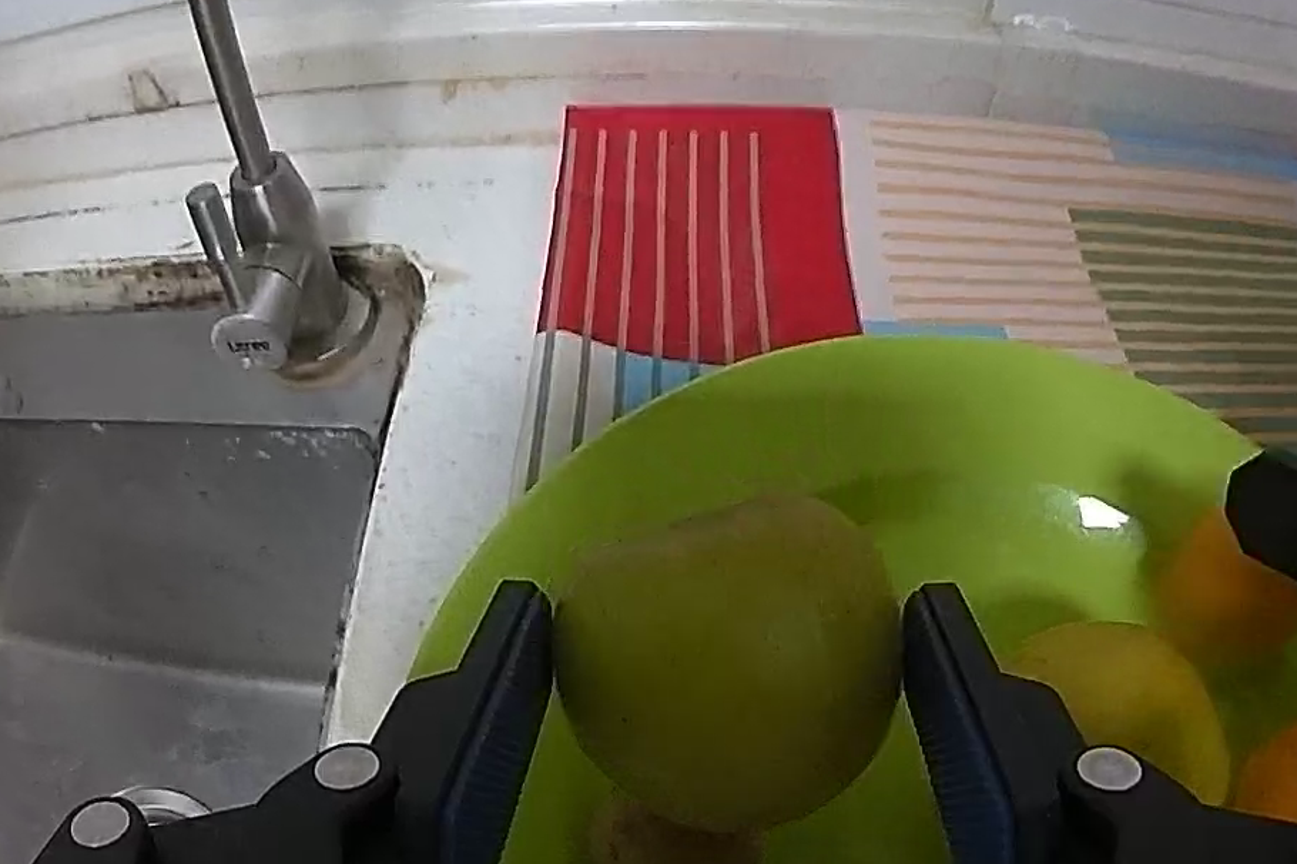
- To set a cup down as far from the green plate seen at (x=1018, y=476) as possible, which side of the image should it go on, right or left?
- left
- From the camera's view, does putting your hand on the right side of the yellowish fruit seen at (x=1129, y=689) and pushing move the yellowish fruit seen at (x=1129, y=689) toward the large green fruit seen at (x=724, y=649)?
- yes
- If the arm on the image's left takes whichever of the two is further left, which does it take, the large green fruit seen at (x=724, y=649) or the yellowish fruit seen at (x=1129, y=689)?
- the large green fruit
